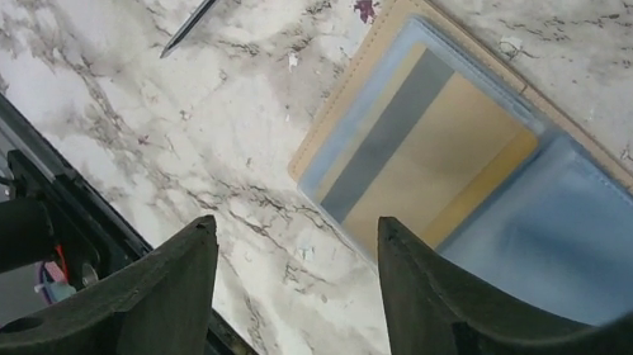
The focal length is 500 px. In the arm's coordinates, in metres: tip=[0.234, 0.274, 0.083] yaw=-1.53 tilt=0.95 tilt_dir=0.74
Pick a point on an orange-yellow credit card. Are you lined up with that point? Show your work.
Orange-yellow credit card: at (443, 154)
Where the gripper would land if it went straight down: (402, 190)
Error right in the image ≈ 0.017 m
Error up in the image ≈ 0.015 m
Image right, in the arm's axes = (cos(yaw), sin(yaw)) = (cos(-1.53), sin(-1.53)) = (0.041, -0.999)
Image up, in the arm's axes = (-sin(yaw), cos(yaw)) = (0.999, 0.041)
Move = error right × image right + error up × image up = 0.017 × (0.041, -0.999) + 0.015 × (0.999, 0.041) = (0.016, -0.016) m
New position = tip + move = (0.234, 0.274) + (0.016, -0.016) = (0.250, 0.258) m
Length of the move = √(0.016² + (-0.016)²) = 0.023 m
Lined up (within 0.02 m)? 0.023 ≥ 0.02, so no
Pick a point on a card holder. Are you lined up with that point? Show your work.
Card holder: at (590, 223)
Where the gripper would land if it went straight down: (402, 190)
Error right in the image ≈ 0.066 m
Error up in the image ≈ -0.002 m
Image right, in the arm's axes = (cos(yaw), sin(yaw)) = (cos(-1.53), sin(-1.53)) = (0.041, -0.999)
Image up, in the arm's axes = (-sin(yaw), cos(yaw)) = (0.999, 0.041)
Move = error right × image right + error up × image up = 0.066 × (0.041, -0.999) + (-0.002) × (0.999, 0.041) = (0.001, -0.066) m
New position = tip + move = (0.234, 0.274) + (0.001, -0.066) = (0.235, 0.208) m
Length of the move = √(0.001² + (-0.066)²) = 0.066 m
Lined up (within 0.02 m)? 0.066 ≥ 0.02, so no
